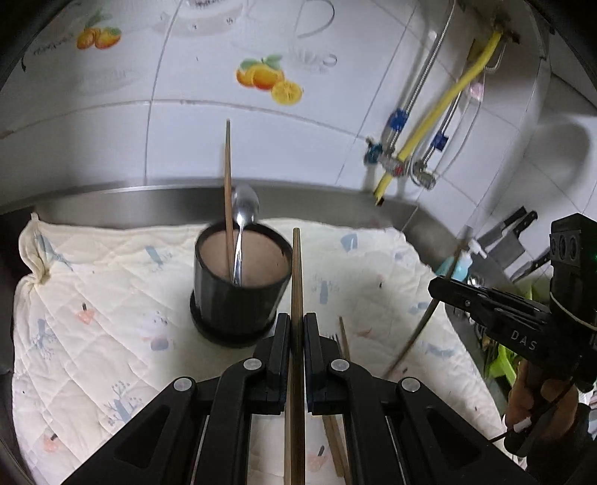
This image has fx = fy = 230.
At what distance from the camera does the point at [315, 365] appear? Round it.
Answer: 3 inches
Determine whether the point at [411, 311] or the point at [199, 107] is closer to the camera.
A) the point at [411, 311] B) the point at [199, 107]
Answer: B
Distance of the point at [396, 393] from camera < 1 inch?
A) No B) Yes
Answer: A
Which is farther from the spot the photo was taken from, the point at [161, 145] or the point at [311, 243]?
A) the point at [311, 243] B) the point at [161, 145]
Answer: A
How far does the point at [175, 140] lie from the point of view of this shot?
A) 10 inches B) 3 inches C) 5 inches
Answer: A
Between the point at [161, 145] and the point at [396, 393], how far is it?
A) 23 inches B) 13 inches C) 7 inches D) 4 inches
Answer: B
